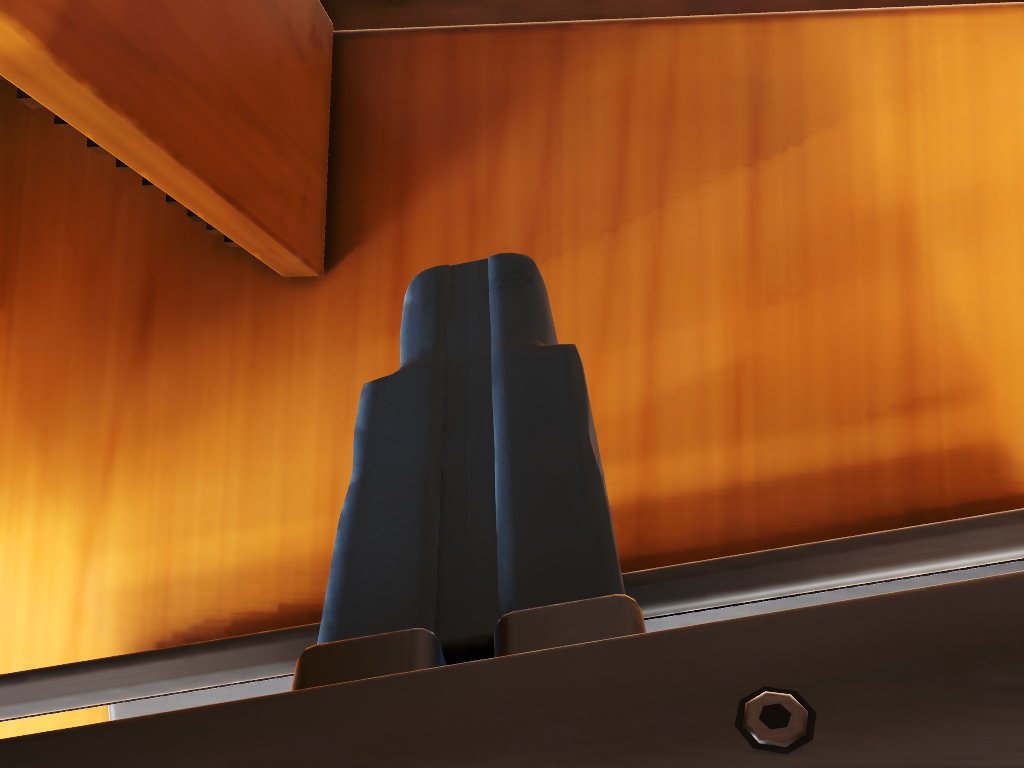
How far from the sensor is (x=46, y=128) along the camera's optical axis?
42.0 centimetres

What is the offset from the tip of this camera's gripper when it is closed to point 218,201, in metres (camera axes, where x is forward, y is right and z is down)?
(0.149, -0.087, -0.049)

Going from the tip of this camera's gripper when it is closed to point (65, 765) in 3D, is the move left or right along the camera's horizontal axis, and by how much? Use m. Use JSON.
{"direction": "left", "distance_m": 0.027}

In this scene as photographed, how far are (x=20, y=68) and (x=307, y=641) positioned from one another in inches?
6.11

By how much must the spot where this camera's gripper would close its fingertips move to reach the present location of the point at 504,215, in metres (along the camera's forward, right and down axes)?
(0.240, 0.001, -0.061)

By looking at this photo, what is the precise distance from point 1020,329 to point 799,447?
0.306ft

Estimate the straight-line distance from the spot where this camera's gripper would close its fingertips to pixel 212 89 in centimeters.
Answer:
17.8

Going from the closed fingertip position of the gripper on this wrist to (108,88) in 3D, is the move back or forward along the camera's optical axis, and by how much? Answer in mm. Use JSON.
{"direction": "forward", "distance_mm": 76}

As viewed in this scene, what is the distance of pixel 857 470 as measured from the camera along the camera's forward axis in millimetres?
365

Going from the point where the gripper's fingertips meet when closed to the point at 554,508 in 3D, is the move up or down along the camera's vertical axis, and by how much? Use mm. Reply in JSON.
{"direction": "down", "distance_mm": 19}

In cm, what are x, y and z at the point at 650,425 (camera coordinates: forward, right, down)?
(37.6, 5.3, 1.6)

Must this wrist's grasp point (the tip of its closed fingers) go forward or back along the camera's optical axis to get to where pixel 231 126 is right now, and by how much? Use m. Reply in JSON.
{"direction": "forward", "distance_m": 0.149}

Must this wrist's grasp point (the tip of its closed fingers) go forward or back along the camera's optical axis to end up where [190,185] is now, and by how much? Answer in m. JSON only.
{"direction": "forward", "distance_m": 0.134}

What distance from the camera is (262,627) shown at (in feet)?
1.25

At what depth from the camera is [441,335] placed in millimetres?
128

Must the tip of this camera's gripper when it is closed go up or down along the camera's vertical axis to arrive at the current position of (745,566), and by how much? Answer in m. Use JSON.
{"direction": "down", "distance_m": 0.030}

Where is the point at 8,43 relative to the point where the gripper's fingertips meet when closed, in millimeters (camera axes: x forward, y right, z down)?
(48, -100, -63)

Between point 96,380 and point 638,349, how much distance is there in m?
0.22

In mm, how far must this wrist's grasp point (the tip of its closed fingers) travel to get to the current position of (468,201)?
252

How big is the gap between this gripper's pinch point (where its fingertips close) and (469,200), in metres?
0.25
